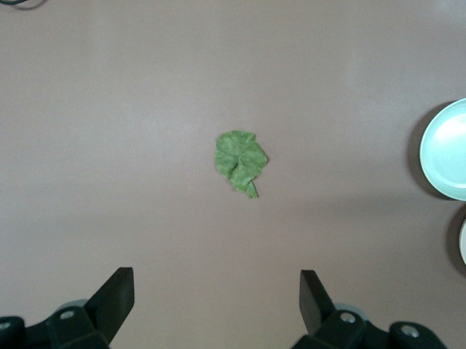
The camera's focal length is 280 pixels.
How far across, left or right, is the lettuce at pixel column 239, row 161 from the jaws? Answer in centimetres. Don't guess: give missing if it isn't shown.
right: 1.9 centimeters

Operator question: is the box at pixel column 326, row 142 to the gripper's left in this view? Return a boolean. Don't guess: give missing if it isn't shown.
missing

